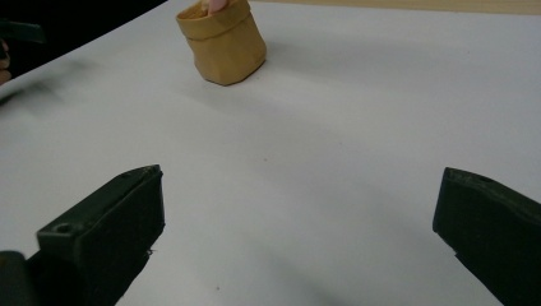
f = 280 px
distance from camera to the bag @ <223, 43> in millimeters? Leave out the unit.
Answer:
280
distance from camera to pixel <286, 222> in millimeters? Leave out the unit.
Answer:
182
distance from camera to pixel <138, 131> in millimeters? Leave out the unit.
Answer:
292
distance from camera to pixel <519, 144> in millimeters? Leave out the unit.
Answer:
181
distance from camera to pixel <326, 269> in millimeters? Leave out the unit.
Answer:
156
distance from camera to pixel <223, 185> in millimeters? Leave out the unit.
Answer:
215
Tell me: pixel <186, 182> or pixel <75, 152>, which is nearer the camera?
Answer:
pixel <186, 182>
If you measured straight from the bag @ <223, 43> to pixel <138, 131> with a ruler, what would you get in millimeters? Leave out the unit.
Answer:
128
